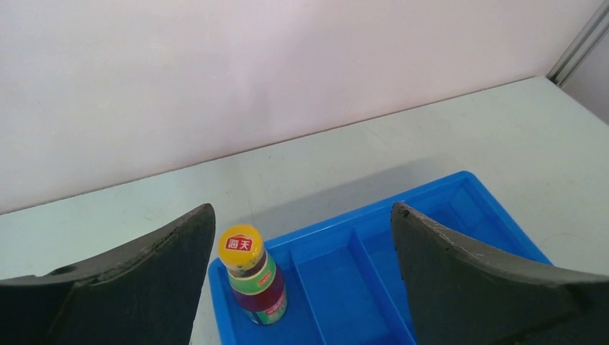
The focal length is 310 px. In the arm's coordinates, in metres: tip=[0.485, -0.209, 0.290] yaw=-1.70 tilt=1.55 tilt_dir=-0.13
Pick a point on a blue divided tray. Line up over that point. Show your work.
Blue divided tray: pixel (335, 256)
Going straight down, the gripper lands at: (303, 330)
Offset right in the picture ~ 0.042 m
Offset up in the picture ~ 0.089 m
Picture right, in the arm's axes = (cos(yaw), sin(yaw)) = (cos(-1.70), sin(-1.70)) = (-0.129, -0.992)
Picture up, in the arm's axes = (-sin(yaw), cos(yaw)) = (0.992, -0.129)
Move = offset right * picture right + offset up * picture up = 0.042 * (-0.129, -0.992) + 0.089 * (0.992, -0.129) = (0.083, -0.053) m
Goal = tip + move = (0.485, -0.209) + (0.083, -0.053) = (0.568, -0.262) m
Length of the move = sqrt(0.083**2 + (-0.053)**2) = 0.098 m
Lined up already (within 0.02 m)? 0.098 >= 0.02, so no
